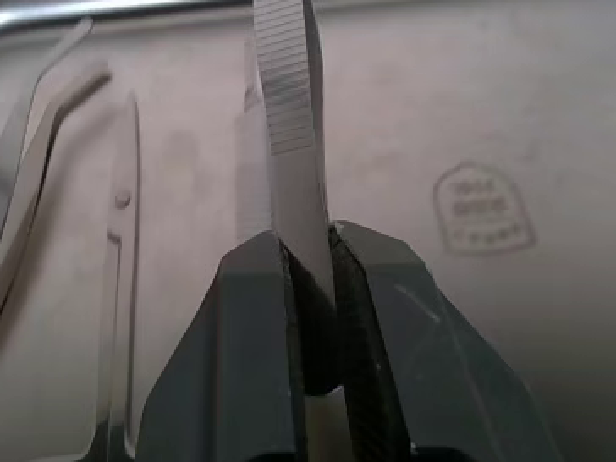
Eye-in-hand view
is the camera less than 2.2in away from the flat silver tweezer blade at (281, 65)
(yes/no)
No
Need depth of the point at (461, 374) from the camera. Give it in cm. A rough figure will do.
7cm
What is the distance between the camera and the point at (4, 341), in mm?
125mm
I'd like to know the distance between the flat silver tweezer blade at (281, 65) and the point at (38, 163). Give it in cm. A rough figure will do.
8cm
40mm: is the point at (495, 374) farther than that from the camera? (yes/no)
Yes
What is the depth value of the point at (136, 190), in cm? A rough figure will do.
14cm
